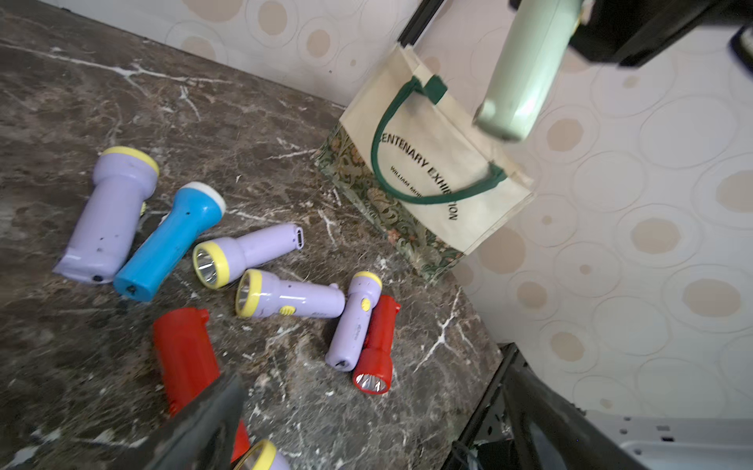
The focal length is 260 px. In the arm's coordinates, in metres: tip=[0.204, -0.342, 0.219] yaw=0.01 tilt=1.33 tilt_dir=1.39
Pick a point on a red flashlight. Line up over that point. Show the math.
Red flashlight: pixel (372, 374)
Going straight down, the gripper lands at: (215, 458)
Gap right in the image ≈ 0.126 m
Gap up in the image ≈ 0.074 m
Image right, in the arm's axes = (cos(yaw), sin(yaw)) = (cos(0.01), sin(0.01)) = (1.000, 0.010)
Image up, in the arm's axes = (-sin(yaw), cos(yaw)) = (-0.010, 1.000)
Move = gap right × image right + gap up × image up = 0.126 × (1.000, 0.010) + 0.074 × (-0.010, 1.000) = (0.125, 0.075) m
Goal = tip + move = (0.204, -0.342) + (0.125, 0.075) = (0.329, -0.267) m
Length of the move = √(0.125² + 0.075²) = 0.146 m
Lined up before the move (within 0.02 m)? 0.146 ≥ 0.02, so no
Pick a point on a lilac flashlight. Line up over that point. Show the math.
Lilac flashlight: pixel (364, 291)
Going straight down, the gripper lands at: (215, 458)
Gap right in the image ≈ 0.111 m
Gap up in the image ≈ 0.170 m
Image right, in the arm's axes = (cos(yaw), sin(yaw)) = (cos(0.01), sin(0.01)) = (1.000, 0.010)
Image up, in the arm's axes = (-sin(yaw), cos(yaw)) = (-0.010, 1.000)
Move = gap right × image right + gap up × image up = 0.111 × (1.000, 0.010) + 0.170 × (-0.010, 1.000) = (0.109, 0.171) m
Goal = tip + move = (0.204, -0.342) + (0.109, 0.171) = (0.313, -0.171) m
Length of the move = √(0.109² + 0.171²) = 0.203 m
Lined up before the move (within 0.02 m)? 0.203 ≥ 0.02, so no
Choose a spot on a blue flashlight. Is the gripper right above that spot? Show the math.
Blue flashlight: pixel (197, 211)
Going straight down, the gripper lands at: (215, 458)
Gap right in the image ≈ -0.099 m
Gap up in the image ≈ 0.175 m
Image right, in the arm's axes = (cos(yaw), sin(yaw)) = (cos(0.01), sin(0.01)) = (1.000, 0.010)
Image up, in the arm's axes = (-sin(yaw), cos(yaw)) = (-0.010, 1.000)
Move = gap right × image right + gap up × image up = -0.099 × (1.000, 0.010) + 0.175 × (-0.010, 1.000) = (-0.101, 0.174) m
Goal = tip + move = (0.204, -0.342) + (-0.101, 0.174) = (0.103, -0.168) m
Length of the move = √((-0.101)² + 0.174²) = 0.201 m
Lined up (within 0.02 m)? 0.201 ≥ 0.02, so no
